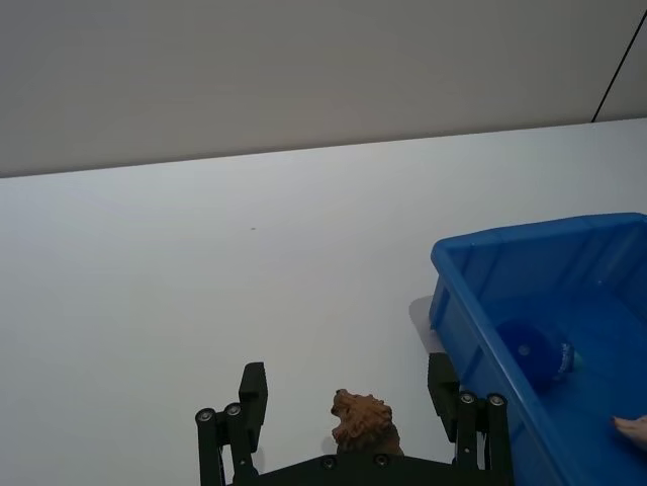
Q1. What is the distance between the camera and the spot at pixel (x=75, y=102)?
A1. Approx. 39.2 centimetres

Q2. What is the distance between the camera and the spot at pixel (x=412, y=123)?
A2. Approx. 50.2 centimetres

Q3. What is the distance between the camera and the spot at pixel (x=206, y=116)?
A3. Approx. 43.5 centimetres

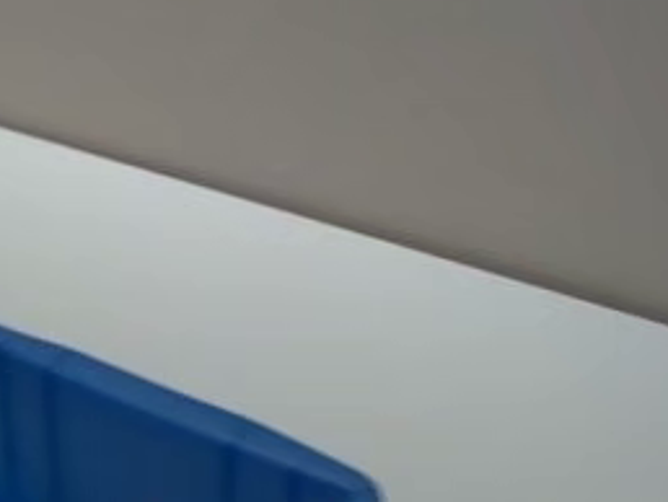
Q4. What is the distance between the camera and the spot at pixel (x=154, y=490)?
A4. Approx. 34.5 centimetres

Q5. What is the distance between the camera and the spot at pixel (x=607, y=254)?
A5. Approx. 54.5 centimetres

Q6. What is the distance between the camera and the spot at pixel (x=664, y=373)?
A6. Approx. 49.8 centimetres

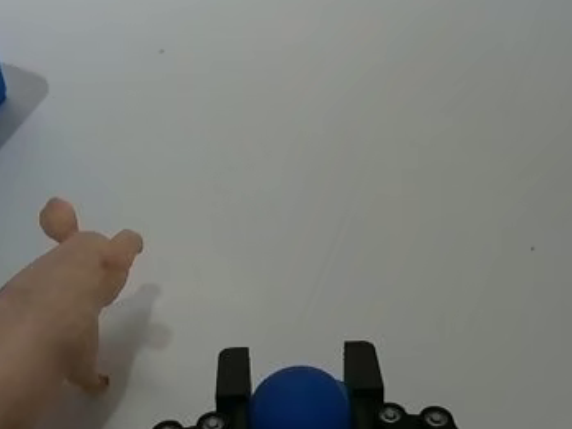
Q7. What is the distance between the camera and the spot at pixel (x=469, y=126)?
A7. Approx. 28.4 centimetres

Q8. What is the distance between the camera and the spot at pixel (x=284, y=246)?
A8. Approx. 23.5 centimetres

Q9. What is the distance between the camera and the spot at pixel (x=353, y=419)?
A9. Approx. 15.0 centimetres

